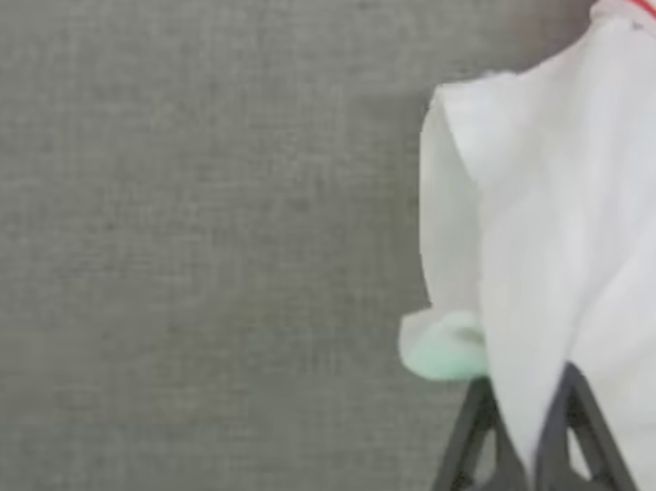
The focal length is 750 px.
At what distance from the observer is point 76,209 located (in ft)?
0.79

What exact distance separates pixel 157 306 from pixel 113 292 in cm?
1.3

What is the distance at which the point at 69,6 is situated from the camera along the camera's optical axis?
26.5 centimetres

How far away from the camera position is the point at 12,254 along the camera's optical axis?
0.24m

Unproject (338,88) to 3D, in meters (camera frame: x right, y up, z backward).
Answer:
(0.004, 0.047, -0.235)

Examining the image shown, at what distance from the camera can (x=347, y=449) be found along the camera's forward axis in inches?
7.97

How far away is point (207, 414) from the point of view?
21.4 cm

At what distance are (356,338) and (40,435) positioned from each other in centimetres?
8.7

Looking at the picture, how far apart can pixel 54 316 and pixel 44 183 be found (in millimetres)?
41

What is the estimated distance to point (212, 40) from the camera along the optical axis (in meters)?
0.25

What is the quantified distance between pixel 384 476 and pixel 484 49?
0.13m

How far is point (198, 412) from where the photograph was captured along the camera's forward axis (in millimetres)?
214

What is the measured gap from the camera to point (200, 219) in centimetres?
23.1

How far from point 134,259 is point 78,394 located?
0.129 ft

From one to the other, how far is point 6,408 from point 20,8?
12.6 centimetres

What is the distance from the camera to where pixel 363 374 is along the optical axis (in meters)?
0.21

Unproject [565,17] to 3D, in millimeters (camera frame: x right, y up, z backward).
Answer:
(73, 72, -228)

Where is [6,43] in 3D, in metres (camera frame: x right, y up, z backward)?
(-0.096, 0.062, -0.265)
